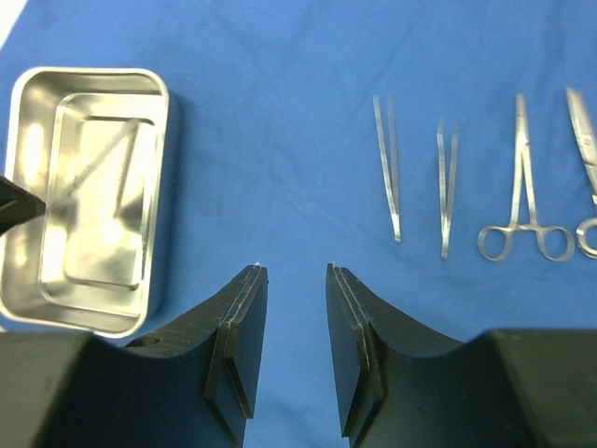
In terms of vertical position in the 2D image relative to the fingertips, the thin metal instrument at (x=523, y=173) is further up.
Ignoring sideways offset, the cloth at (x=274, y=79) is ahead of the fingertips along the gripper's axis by 242 millimetres.
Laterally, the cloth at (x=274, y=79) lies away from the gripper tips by 18 millimetres left.
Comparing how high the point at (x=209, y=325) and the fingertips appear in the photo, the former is lower.
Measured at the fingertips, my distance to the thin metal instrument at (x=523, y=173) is 252 millimetres.
